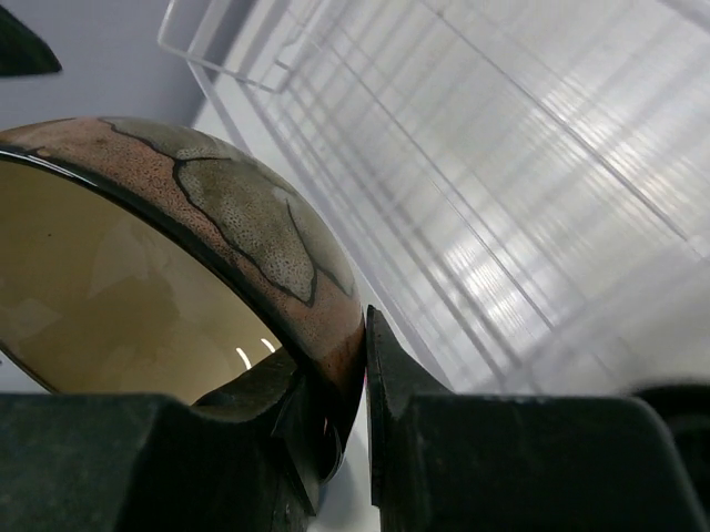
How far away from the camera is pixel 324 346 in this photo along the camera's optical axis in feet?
0.317

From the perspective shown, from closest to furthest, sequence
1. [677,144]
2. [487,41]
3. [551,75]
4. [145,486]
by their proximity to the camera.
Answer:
1. [145,486]
2. [677,144]
3. [551,75]
4. [487,41]

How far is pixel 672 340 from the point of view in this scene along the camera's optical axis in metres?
0.258

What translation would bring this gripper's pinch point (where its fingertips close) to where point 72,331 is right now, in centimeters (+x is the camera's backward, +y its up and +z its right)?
(-0.9, -0.7, -10.2)

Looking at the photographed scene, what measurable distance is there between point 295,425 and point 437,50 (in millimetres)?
360

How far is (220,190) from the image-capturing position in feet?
0.304

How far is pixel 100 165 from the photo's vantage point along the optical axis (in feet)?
0.272

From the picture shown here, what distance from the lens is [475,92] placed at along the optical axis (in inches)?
13.34

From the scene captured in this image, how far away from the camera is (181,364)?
0.176m

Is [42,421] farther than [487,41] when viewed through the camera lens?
No

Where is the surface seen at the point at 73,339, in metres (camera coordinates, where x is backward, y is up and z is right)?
(-0.159, -0.028, -0.107)

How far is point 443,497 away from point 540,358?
12.05 inches

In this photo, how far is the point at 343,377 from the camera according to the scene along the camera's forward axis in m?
0.103

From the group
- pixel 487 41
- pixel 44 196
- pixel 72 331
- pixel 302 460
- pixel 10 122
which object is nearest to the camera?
pixel 302 460

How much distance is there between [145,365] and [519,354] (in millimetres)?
248

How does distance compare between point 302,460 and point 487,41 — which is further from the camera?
point 487,41

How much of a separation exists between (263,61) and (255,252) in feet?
1.610

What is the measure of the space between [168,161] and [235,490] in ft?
0.223

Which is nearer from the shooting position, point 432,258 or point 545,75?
point 545,75

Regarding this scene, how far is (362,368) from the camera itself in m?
0.115

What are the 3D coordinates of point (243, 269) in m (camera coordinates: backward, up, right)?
(-0.083, -0.001, -0.023)

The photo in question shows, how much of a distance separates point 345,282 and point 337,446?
42mm

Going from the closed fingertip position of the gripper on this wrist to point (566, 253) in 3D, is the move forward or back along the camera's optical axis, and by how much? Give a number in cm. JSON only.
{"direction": "forward", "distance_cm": 14.7}

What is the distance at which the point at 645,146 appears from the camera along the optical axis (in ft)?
0.875

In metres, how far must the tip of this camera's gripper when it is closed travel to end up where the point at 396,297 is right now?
0.240

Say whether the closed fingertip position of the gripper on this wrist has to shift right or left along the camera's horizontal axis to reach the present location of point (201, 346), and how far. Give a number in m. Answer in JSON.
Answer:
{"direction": "left", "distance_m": 0.061}

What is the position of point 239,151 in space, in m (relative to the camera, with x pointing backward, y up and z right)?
(-0.115, 0.030, -0.033)
